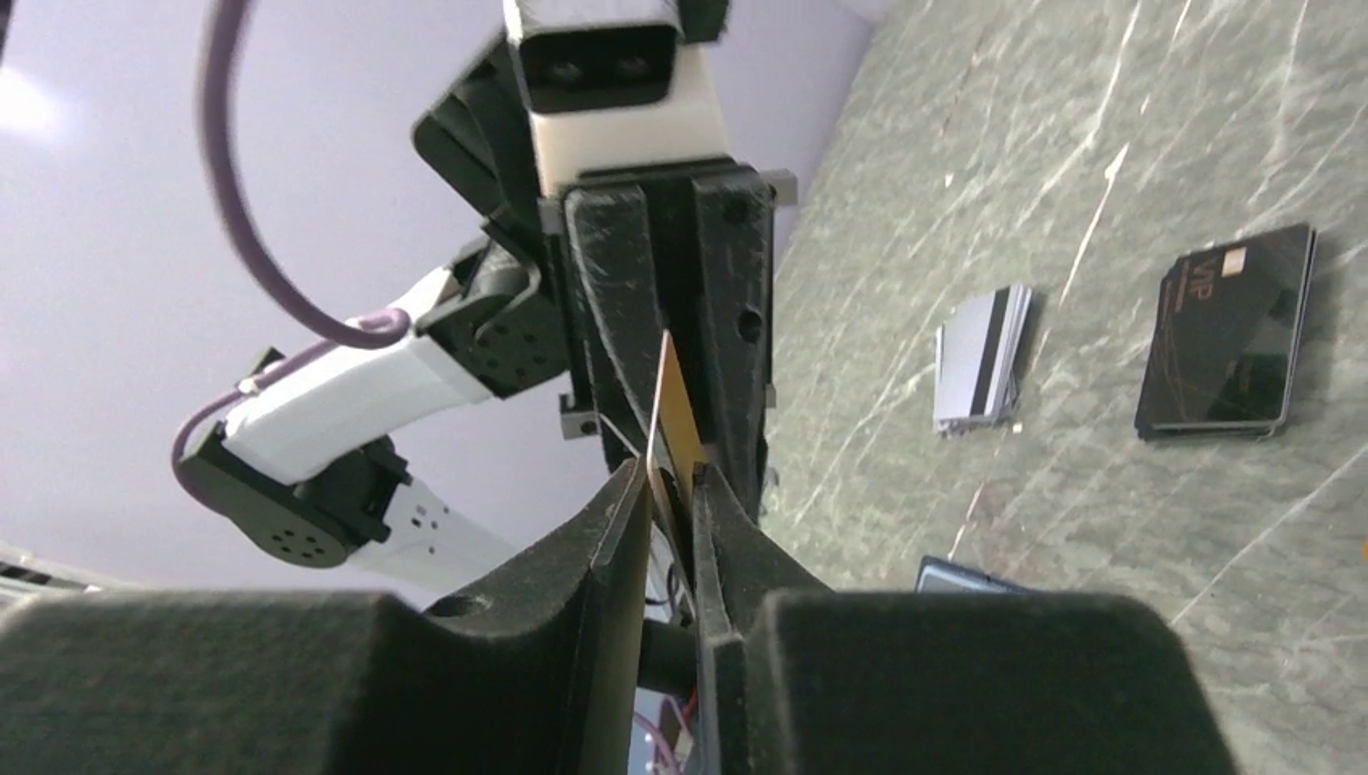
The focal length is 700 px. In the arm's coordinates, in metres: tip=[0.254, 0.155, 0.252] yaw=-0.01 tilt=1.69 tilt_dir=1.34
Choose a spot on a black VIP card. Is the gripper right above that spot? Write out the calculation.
Black VIP card: at (1233, 289)
Where the gripper would land: right of the picture
Offset right in the picture ≈ 0.075 m, ignoring height (the point only appears left of the landing spot because of the viewpoint)
Offset up in the picture ≈ 0.156 m
Picture right, in the arm's axes = (cos(yaw), sin(yaw)) = (cos(-0.01), sin(-0.01)) = (1.000, -0.010)
Picture up, in the arm's axes = (-sin(yaw), cos(yaw)) = (0.010, 1.000)
Move = offset right × picture right + offset up × picture up = 0.075 × (1.000, -0.010) + 0.156 × (0.010, 1.000) = (0.077, 0.155) m
Goal = tip + move = (0.254, 0.155) + (0.077, 0.155) = (0.331, 0.310) m
Length of the move = √(0.077² + 0.155²) = 0.173 m
Lined up (within 0.02 m)? 0.173 ≥ 0.02, so no
